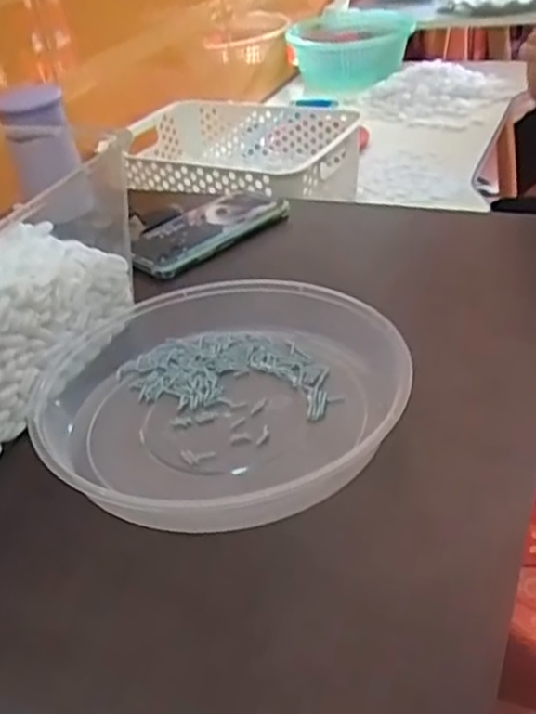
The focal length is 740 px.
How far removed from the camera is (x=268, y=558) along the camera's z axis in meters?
0.384

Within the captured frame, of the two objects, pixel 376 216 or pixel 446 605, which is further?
pixel 376 216

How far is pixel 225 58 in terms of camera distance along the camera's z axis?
5.253ft

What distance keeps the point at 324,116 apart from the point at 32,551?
747mm

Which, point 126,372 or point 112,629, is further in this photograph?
point 126,372

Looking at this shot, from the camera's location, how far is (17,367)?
48.3 centimetres

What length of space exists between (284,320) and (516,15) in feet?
4.255

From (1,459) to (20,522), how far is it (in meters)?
0.063

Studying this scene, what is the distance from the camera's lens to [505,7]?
1.547 metres

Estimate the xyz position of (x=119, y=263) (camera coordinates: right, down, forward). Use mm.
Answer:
(-115, -72, 578)

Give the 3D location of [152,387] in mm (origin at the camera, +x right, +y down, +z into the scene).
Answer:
(-82, 22, 528)

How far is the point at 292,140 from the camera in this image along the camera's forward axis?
3.422ft

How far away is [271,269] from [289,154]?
0.400m

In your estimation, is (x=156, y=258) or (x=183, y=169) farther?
(x=183, y=169)

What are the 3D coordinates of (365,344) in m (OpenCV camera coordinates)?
(0.067, -0.008, 0.512)

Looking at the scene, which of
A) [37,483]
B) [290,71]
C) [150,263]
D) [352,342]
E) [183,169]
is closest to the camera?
[37,483]

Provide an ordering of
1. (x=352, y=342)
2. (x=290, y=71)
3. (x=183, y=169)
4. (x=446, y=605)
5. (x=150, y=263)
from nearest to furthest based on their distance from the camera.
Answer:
(x=446, y=605), (x=352, y=342), (x=150, y=263), (x=183, y=169), (x=290, y=71)

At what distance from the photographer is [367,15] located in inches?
64.76

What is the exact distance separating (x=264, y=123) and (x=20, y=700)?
883 mm

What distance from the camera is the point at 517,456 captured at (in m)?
0.433

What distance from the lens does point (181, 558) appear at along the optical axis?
395mm

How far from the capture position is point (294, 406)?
493 millimetres

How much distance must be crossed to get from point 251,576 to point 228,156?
2.772 feet
